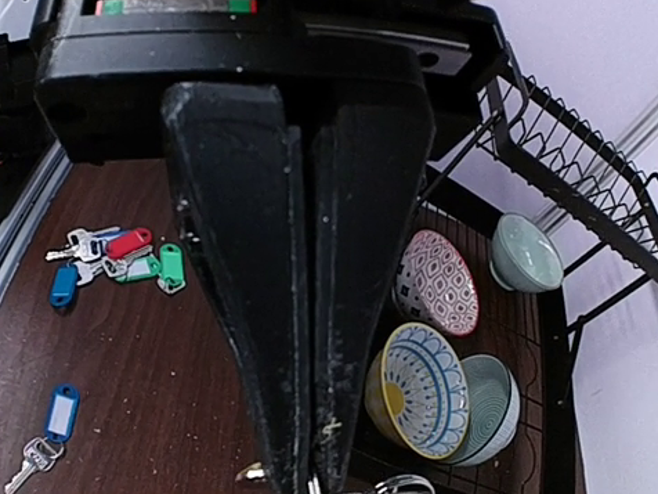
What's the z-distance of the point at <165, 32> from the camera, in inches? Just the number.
2.7

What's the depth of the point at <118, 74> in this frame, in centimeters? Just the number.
6.6

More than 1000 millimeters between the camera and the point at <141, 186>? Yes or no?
No

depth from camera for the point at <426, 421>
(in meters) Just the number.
0.419

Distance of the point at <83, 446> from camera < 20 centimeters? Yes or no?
No

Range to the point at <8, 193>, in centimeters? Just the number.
38.1

